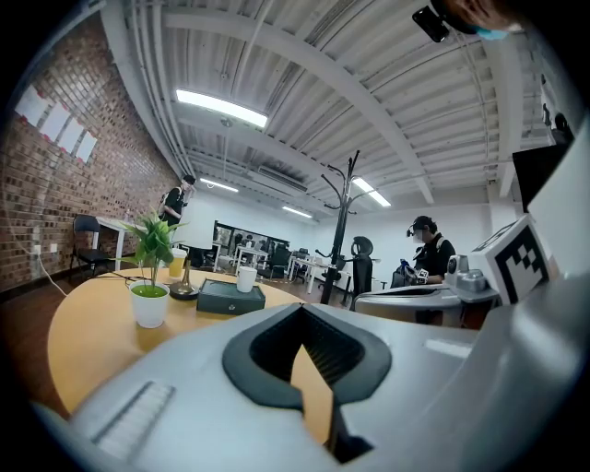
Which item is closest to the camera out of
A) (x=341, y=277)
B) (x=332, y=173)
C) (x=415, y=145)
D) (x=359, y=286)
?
(x=359, y=286)

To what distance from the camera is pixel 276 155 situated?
241.9 cm

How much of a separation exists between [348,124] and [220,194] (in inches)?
174.02

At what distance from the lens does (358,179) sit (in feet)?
6.871

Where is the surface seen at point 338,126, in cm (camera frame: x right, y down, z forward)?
(62.1, -163.7, 176.6)

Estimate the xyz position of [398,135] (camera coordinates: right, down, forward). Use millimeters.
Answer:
(1356, -1344, 1400)

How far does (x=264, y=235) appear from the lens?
16.184ft

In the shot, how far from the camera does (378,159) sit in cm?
219.0

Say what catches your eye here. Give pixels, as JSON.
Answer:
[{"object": "potted plant", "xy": [148, 293]}]

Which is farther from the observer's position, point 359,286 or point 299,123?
point 299,123

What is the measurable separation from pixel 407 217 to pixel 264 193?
4512mm

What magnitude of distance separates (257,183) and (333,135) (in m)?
2.472

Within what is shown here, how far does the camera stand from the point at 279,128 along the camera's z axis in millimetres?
2045

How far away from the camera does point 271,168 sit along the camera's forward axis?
336.1cm

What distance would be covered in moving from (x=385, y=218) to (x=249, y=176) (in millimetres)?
3898

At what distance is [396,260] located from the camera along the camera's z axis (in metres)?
2.996

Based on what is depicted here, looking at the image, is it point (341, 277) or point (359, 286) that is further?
point (341, 277)

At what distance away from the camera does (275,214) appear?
5019 mm
